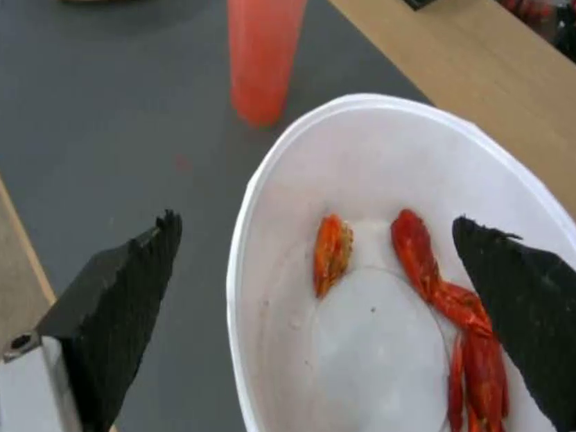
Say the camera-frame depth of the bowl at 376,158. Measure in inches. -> 10.8
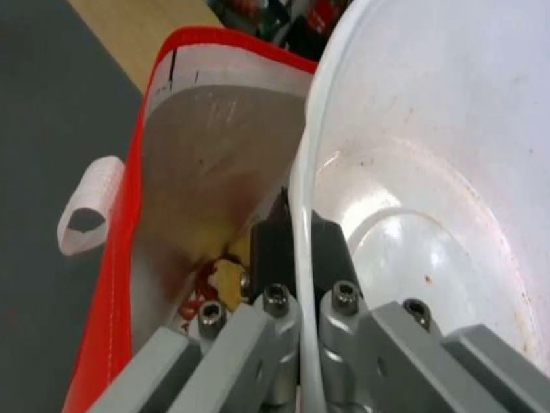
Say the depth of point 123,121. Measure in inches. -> 17.5
